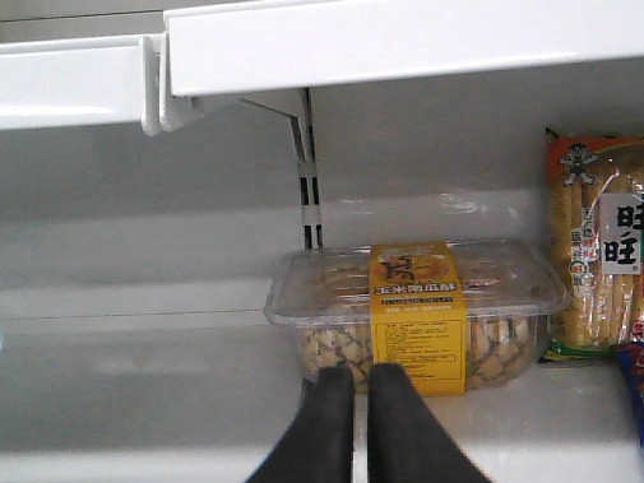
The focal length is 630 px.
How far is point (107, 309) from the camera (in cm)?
66.6
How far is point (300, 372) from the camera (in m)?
0.581
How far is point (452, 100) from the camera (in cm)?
56.9
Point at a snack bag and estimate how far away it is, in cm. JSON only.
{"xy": [616, 186], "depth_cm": 54.1}
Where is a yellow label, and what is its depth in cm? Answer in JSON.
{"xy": [417, 301], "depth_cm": 48.5}
